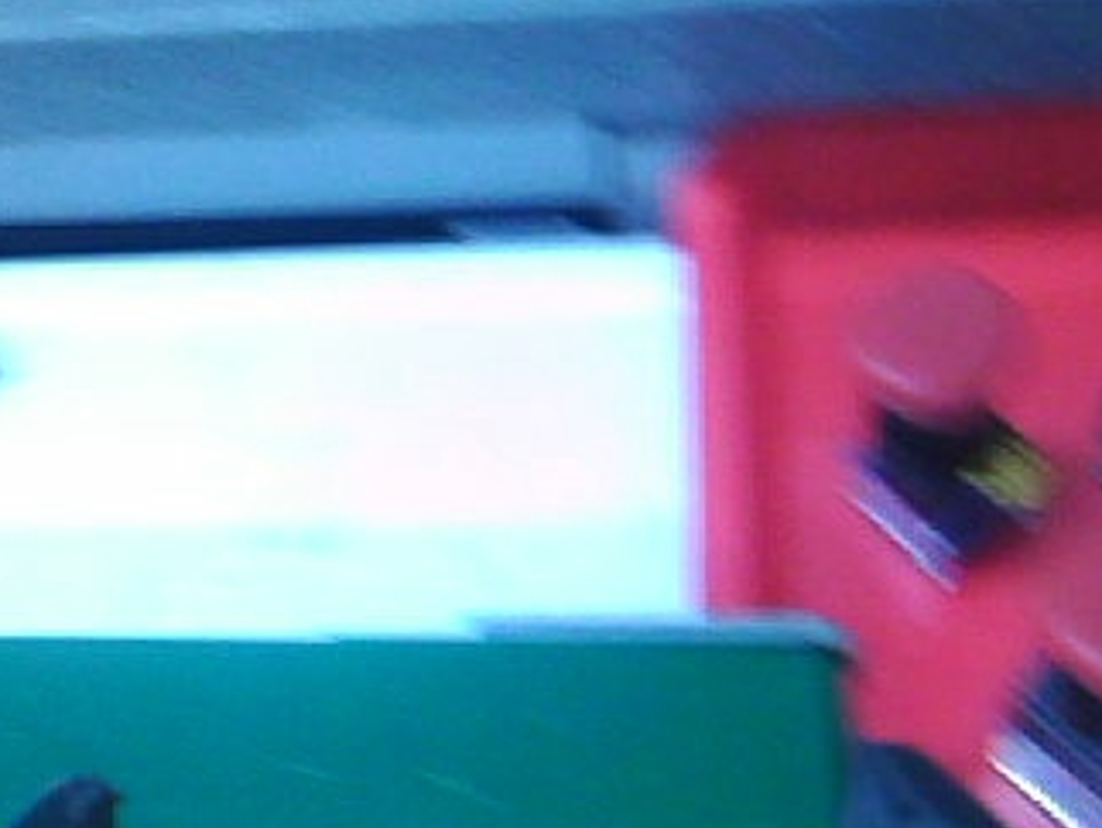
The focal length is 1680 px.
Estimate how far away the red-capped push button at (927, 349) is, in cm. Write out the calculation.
Real size ~ 3.7 cm
Endpoints: (897, 413), (964, 271)
Size in pixels = sqrt((964 - 897)**2 + (413 - 271)**2) = 157 px
Distance from the camera = focal length * real size / size in pixels = 1680 * 3.7 / 157 = 39.6 cm
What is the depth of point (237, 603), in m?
0.449
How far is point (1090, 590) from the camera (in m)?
0.330
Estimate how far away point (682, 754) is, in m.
0.330
